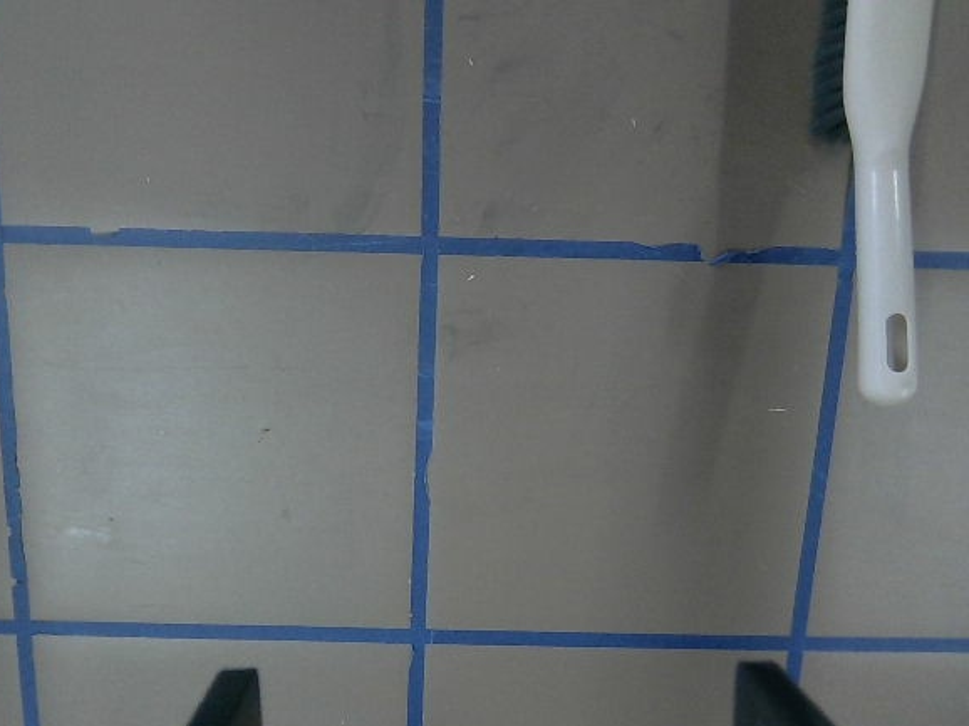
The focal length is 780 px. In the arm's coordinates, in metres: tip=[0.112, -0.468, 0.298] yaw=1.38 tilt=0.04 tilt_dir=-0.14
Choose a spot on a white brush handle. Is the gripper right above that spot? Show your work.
White brush handle: at (889, 32)
Spot straight below the gripper: (456, 431)
Error right in the picture ≈ 0.206 m
Error up in the picture ≈ 0.202 m
Picture right, in the arm's axes = (cos(yaw), sin(yaw)) = (cos(1.38), sin(1.38)) = (0.190, 0.982)
Picture up, in the arm's axes = (-sin(yaw), cos(yaw)) = (-0.982, 0.190)
Move = error right × picture right + error up × picture up = 0.206 × (0.190, 0.982) + 0.202 × (-0.982, 0.190) = (-0.159, 0.241) m
New position = tip + move = (0.112, -0.468) + (-0.159, 0.241) = (-0.047, -0.227) m
Length of the move = √((-0.159)² + 0.241²) = 0.289 m
Lined up (within 0.02 m)? 0.289 ≥ 0.02, so no
